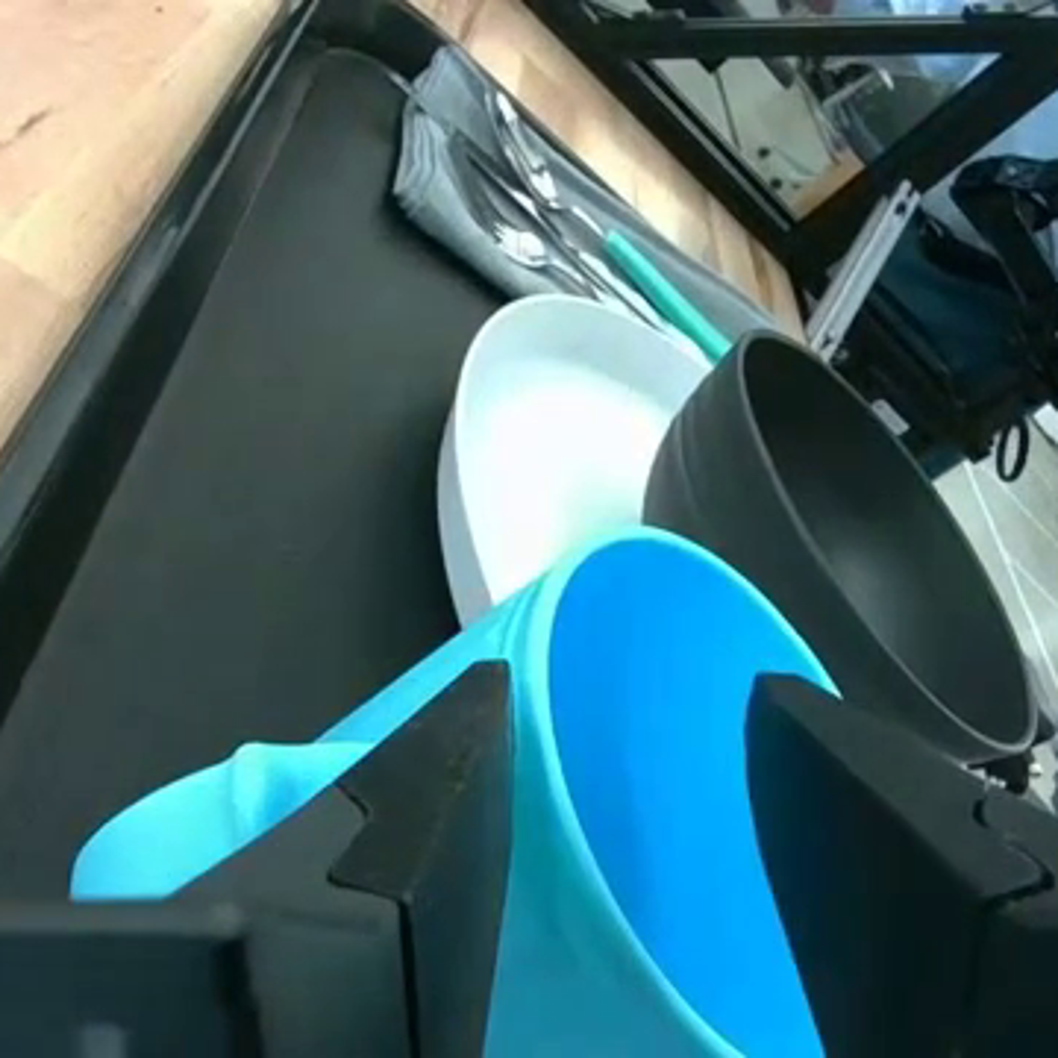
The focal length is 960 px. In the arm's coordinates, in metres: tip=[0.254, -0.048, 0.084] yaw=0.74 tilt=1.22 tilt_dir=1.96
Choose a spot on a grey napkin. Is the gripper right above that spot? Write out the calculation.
Grey napkin: pixel (451, 89)
Spot straight below the gripper: (231, 922)
Gap right in the image ≈ 0.003 m
Gap up in the image ≈ 0.297 m
Image right, in the arm's axes = (cos(yaw), sin(yaw)) = (cos(0.74), sin(0.74)) = (0.738, 0.674)
Image up, in the arm's axes = (-sin(yaw), cos(yaw)) = (-0.674, 0.738)
Move = gap right · image right + gap up · image up = 0.003 · (0.738, 0.674) + 0.297 · (-0.674, 0.738) = (-0.198, 0.221) m
New position = tip + move = (0.254, -0.048) + (-0.198, 0.221) = (0.056, 0.173) m
Distance to move = √((-0.198)² + 0.221²) = 0.297 m
Lined up (within 0.02 m)? 0.297 ≥ 0.02, so no
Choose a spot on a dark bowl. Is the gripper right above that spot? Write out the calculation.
Dark bowl: pixel (827, 501)
Spot straight below the gripper: (231, 922)
Gap right in the image ≈ 0.186 m
Gap up in the image ≈ 0.198 m
Image right, in the arm's axes = (cos(yaw), sin(yaw)) = (cos(0.74), sin(0.74)) = (0.738, 0.674)
Image up, in the arm's axes = (-sin(yaw), cos(yaw)) = (-0.674, 0.738)
Move = gap right · image right + gap up · image up = 0.186 · (0.738, 0.674) + 0.198 · (-0.674, 0.738) = (0.004, 0.271) m
New position = tip + move = (0.254, -0.048) + (0.004, 0.271) = (0.258, 0.223) m
Distance to move = √(0.004² + 0.271²) = 0.271 m
Lined up (within 0.02 m)? 0.271 ≥ 0.02, so no
